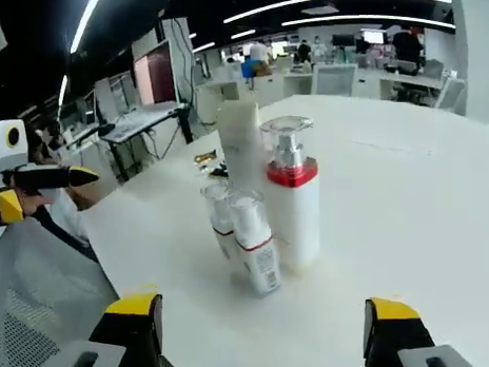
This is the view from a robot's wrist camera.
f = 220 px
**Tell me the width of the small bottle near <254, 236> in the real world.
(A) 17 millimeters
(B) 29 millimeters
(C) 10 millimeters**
(B) 29 millimeters

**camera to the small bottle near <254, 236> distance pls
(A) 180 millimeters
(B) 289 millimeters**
(A) 180 millimeters

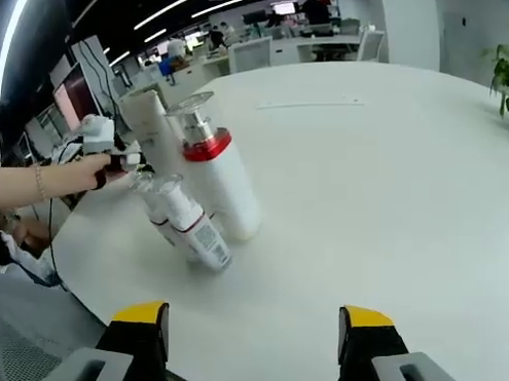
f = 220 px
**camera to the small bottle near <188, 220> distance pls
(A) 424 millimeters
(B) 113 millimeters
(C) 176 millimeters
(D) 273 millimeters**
(C) 176 millimeters

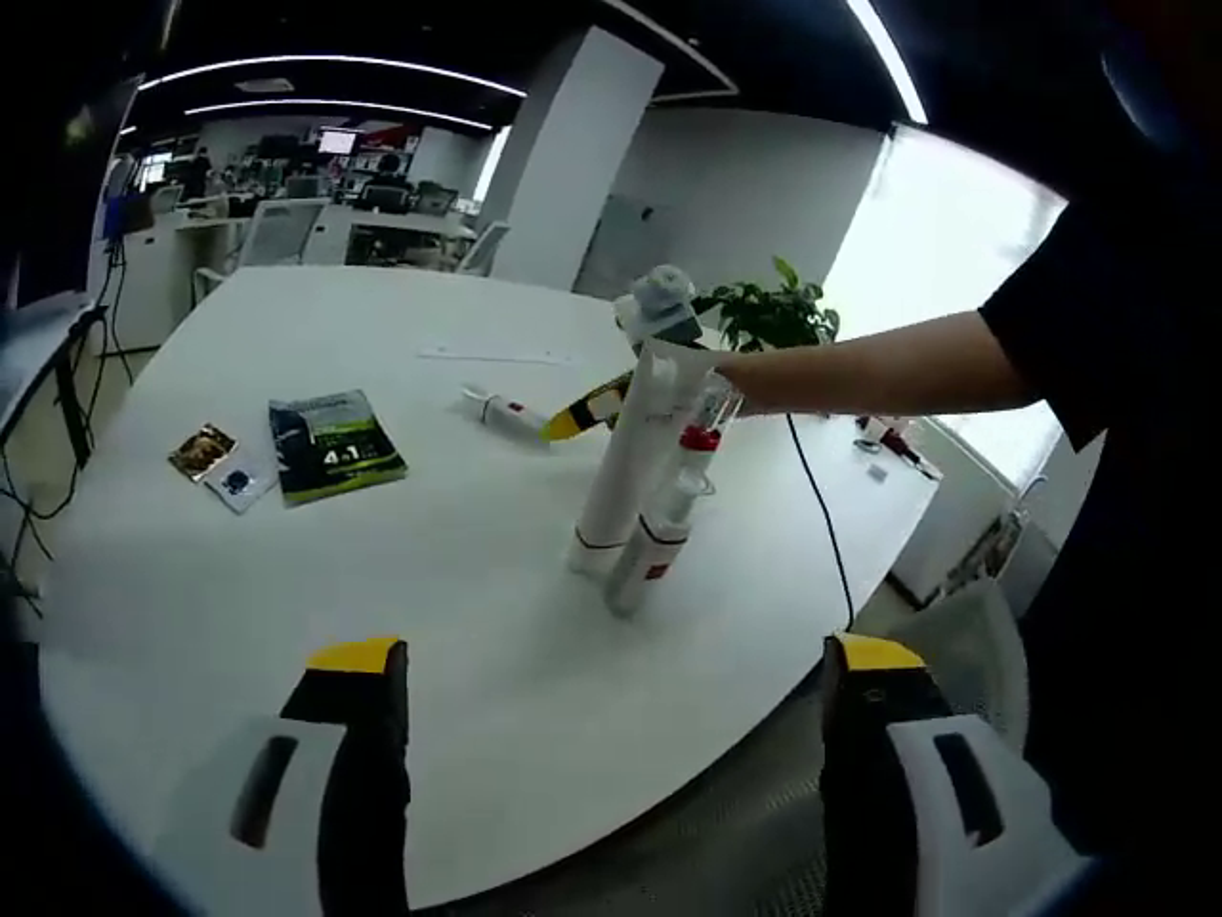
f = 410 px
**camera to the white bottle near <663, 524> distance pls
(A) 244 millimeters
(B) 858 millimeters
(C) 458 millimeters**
(A) 244 millimeters

